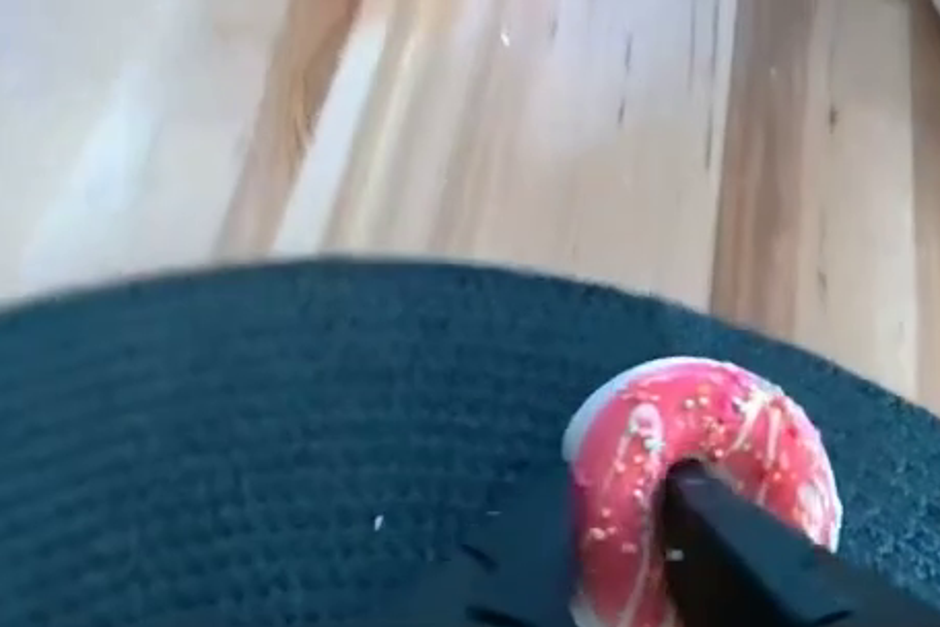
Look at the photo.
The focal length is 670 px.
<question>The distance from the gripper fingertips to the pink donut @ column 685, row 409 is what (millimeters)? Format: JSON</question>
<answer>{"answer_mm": 18}</answer>
